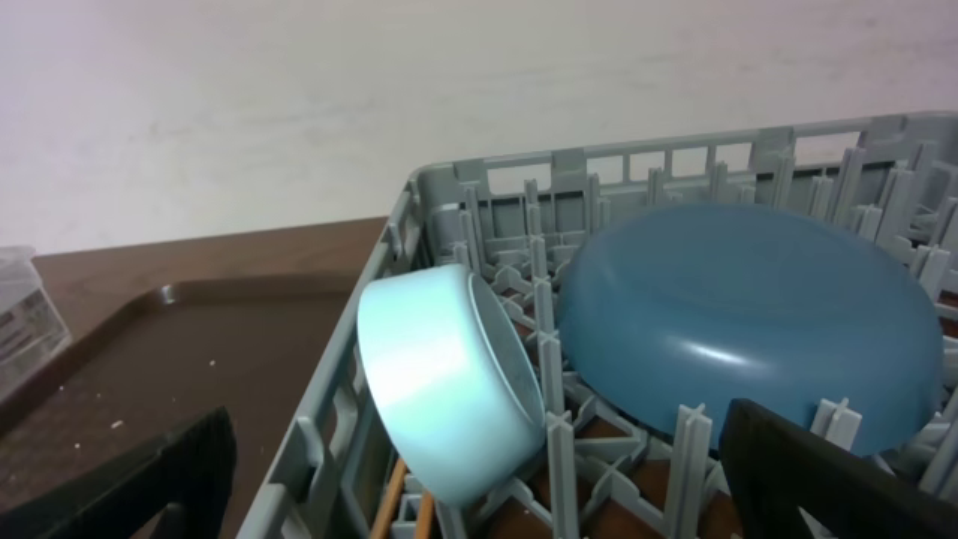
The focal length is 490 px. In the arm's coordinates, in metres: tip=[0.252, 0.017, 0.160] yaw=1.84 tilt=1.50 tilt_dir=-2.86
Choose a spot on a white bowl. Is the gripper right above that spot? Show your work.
White bowl: pixel (454, 387)
Where the gripper would land: below the image
Gap right in the image ≈ -0.018 m
Gap up in the image ≈ 0.078 m
Image right, in the arm's axes = (cos(yaw), sin(yaw)) = (cos(1.84), sin(1.84)) = (-0.266, 0.964)
Image up, in the arm's axes = (-sin(yaw), cos(yaw)) = (-0.964, -0.266)
Move = gap right * image right + gap up * image up = -0.018 * (-0.266, 0.964) + 0.078 * (-0.964, -0.266) = (-0.070, -0.038) m
Goal = tip + move = (0.252, 0.017) + (-0.070, -0.038) = (0.182, -0.021) m
Distance to move = sqrt((-0.070)^2 + (-0.038)^2) = 0.080 m
Lined up (within 0.02 m)? 0.080 >= 0.02, so no
